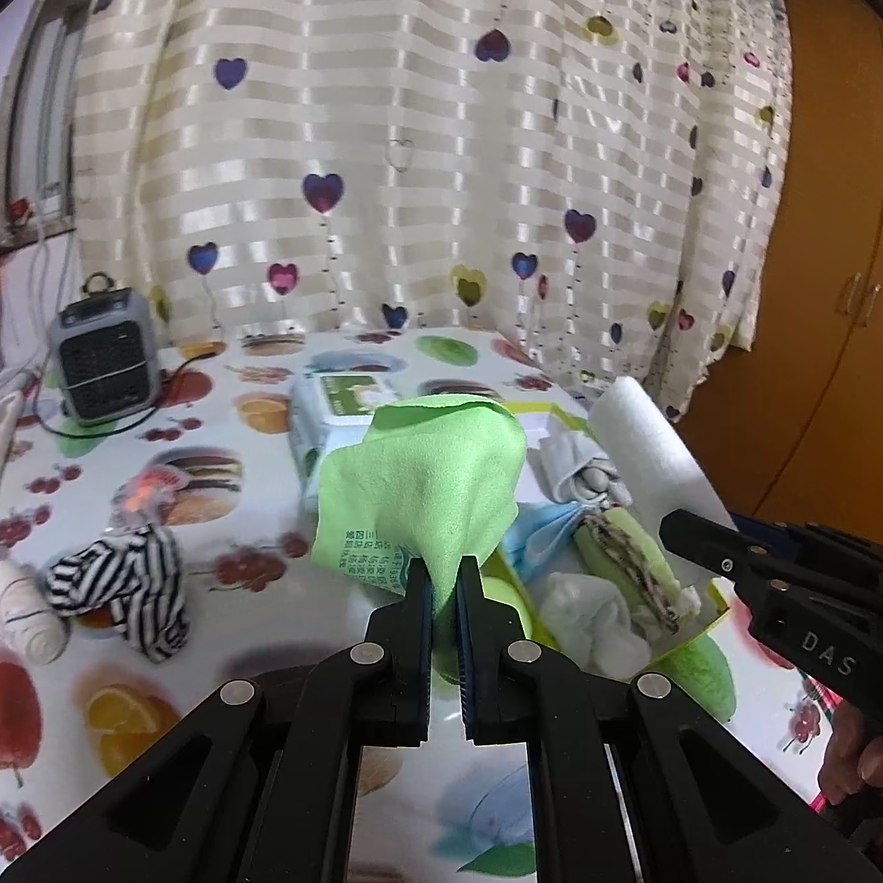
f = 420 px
Jaw opening for the light green cloth seen at [429, 479]?
=> 2.5 inches
Which one is closer up, the small grey heater seen at [100, 338] or the light green cloth seen at [429, 479]?
=> The light green cloth
